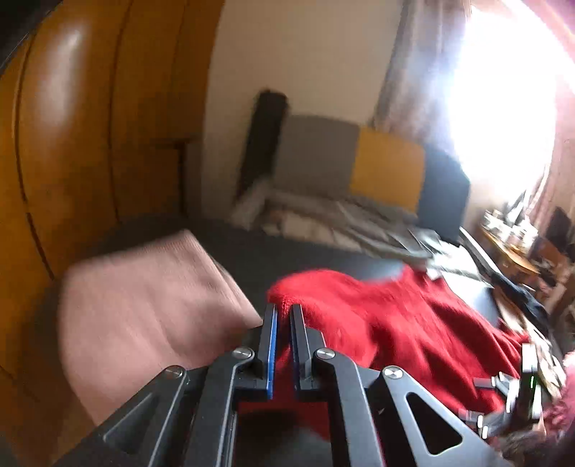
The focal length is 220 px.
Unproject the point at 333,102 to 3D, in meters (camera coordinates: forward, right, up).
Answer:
(1.041, 0.280, 0.826)

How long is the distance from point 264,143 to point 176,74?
60.1 centimetres

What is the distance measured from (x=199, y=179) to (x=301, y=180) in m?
0.72

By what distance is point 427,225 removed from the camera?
1.01 meters

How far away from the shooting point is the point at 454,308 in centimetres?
35.2

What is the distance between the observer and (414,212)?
3.276 ft

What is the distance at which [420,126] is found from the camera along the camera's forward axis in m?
0.90

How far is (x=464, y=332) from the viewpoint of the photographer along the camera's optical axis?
0.30m

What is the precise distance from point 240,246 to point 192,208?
0.88 metres

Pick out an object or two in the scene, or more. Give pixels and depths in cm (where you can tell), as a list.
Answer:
- folded pink garment (143, 305)
- dark tabletop (287, 251): 57.1 cm
- bright window (503, 100)

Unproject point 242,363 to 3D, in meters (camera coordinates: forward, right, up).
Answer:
(0.074, -0.016, -0.043)

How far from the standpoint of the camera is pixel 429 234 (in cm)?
90.9

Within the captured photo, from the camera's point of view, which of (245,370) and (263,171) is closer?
(245,370)

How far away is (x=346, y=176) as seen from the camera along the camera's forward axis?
1001 millimetres

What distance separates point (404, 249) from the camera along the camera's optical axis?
0.83 m

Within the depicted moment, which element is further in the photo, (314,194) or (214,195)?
(214,195)

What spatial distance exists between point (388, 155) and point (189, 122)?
1.07 m

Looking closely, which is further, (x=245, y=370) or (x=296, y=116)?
(x=296, y=116)
